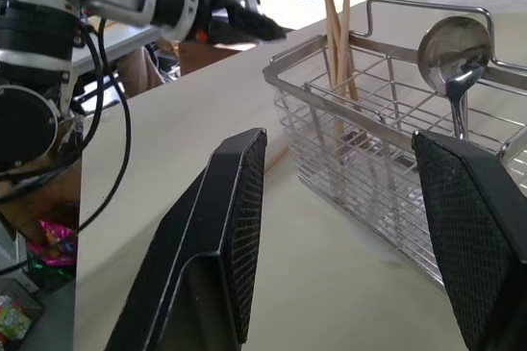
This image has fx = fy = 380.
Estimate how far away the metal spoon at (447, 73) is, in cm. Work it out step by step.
Actual size ≈ 3.9 cm
Edge pixels: (417, 64), (475, 81)
Apparent size = √((475 - 417)² + (81 - 64)²) = 60 px
Distance = focal length × actual size / apparent size = 380 × 3.9 / 60 = 24.7 cm
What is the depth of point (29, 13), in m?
0.291
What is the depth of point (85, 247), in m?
0.406
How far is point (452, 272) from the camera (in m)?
0.076
